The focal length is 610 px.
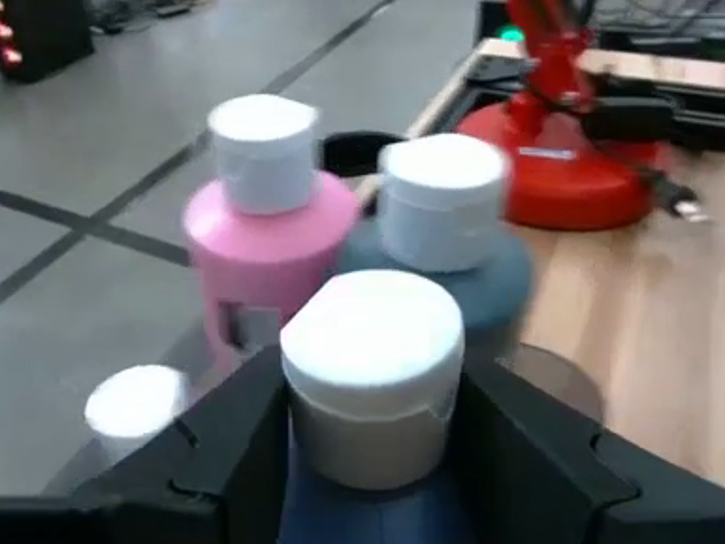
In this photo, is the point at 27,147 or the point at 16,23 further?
the point at 16,23

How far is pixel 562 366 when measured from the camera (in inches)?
8.16

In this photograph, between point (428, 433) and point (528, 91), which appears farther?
point (528, 91)

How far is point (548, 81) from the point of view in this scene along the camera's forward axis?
0.422m

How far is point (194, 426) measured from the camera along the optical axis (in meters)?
0.073

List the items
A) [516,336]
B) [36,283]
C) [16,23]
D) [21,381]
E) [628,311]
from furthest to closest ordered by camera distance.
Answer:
[16,23] → [36,283] → [21,381] → [628,311] → [516,336]

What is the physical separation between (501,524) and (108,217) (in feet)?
6.868

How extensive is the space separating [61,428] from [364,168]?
1.197 metres

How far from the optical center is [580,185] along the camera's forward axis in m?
0.402

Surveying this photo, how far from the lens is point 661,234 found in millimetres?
402

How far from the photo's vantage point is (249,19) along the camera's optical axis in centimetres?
360.9

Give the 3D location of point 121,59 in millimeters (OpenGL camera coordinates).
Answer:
(-1286, 1135, -3159)

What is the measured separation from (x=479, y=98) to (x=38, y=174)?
2165 mm

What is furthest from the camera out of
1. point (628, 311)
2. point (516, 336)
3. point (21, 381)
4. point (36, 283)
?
point (36, 283)

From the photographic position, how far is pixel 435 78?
2.846m

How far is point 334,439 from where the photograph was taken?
87 millimetres

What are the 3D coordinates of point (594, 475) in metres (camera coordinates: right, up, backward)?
(0.024, -0.021, -0.065)

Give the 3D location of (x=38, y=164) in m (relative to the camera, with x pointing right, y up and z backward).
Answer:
(-1.268, 0.421, -2.288)

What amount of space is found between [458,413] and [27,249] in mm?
2058

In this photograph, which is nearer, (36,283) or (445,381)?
(445,381)

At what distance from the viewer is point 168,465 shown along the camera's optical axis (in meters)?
0.063

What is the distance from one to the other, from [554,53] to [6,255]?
1880mm

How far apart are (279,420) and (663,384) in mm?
269
